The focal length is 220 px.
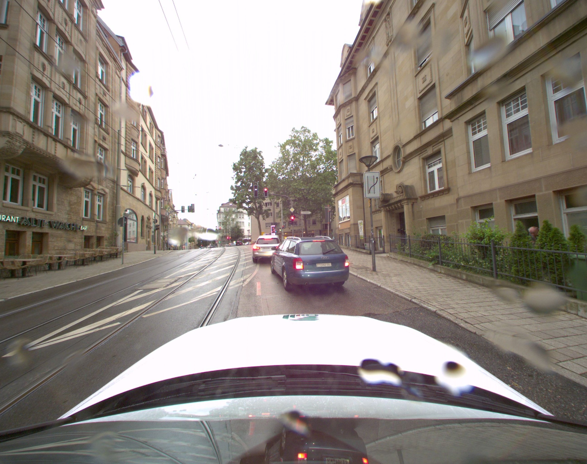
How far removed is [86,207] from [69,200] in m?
2.50

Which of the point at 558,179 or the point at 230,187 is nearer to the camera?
the point at 558,179

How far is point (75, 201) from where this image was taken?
45.3 ft

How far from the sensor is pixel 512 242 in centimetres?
512

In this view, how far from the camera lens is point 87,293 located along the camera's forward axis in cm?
656

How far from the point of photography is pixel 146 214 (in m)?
27.4

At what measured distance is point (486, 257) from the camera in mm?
6006

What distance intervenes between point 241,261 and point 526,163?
12.0 m

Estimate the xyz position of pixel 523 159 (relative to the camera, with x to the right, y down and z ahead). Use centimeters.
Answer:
(661, -206, 642)

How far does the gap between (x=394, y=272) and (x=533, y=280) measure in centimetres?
343

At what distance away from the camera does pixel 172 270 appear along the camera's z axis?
10277mm

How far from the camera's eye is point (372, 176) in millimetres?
8365

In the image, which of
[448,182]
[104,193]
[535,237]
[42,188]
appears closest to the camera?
[535,237]

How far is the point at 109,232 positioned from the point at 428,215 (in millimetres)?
22553

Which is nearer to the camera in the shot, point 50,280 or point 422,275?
point 422,275

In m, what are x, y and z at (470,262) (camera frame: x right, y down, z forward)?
(5.12, 0.94, 6.50)

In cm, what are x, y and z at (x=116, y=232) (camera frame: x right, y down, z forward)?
(-1457, 11, 1771)

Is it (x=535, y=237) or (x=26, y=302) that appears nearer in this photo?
(x=535, y=237)

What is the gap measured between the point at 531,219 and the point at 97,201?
24.2 metres

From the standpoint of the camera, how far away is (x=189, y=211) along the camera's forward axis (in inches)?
1278

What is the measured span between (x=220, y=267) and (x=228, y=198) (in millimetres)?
47383

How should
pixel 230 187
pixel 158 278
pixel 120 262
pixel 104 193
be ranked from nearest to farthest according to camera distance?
1. pixel 158 278
2. pixel 120 262
3. pixel 104 193
4. pixel 230 187

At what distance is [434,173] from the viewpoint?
1116 cm
